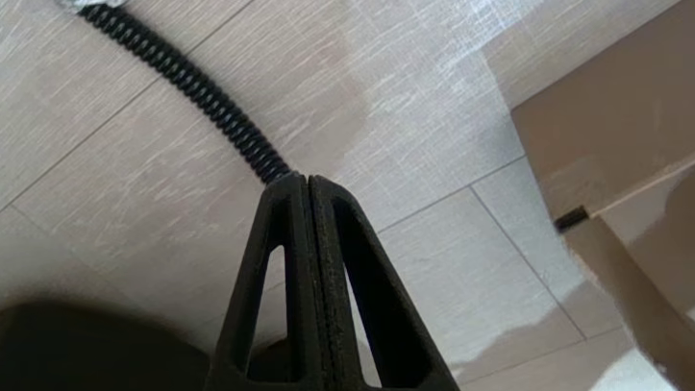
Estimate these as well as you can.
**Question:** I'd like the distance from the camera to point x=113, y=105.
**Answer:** About 17.3 inches

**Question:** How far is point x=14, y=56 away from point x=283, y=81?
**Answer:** About 7.6 inches

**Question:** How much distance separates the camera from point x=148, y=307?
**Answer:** About 21.8 inches

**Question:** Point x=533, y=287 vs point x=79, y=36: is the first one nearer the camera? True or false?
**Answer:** False

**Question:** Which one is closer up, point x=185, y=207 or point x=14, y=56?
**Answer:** Point x=14, y=56

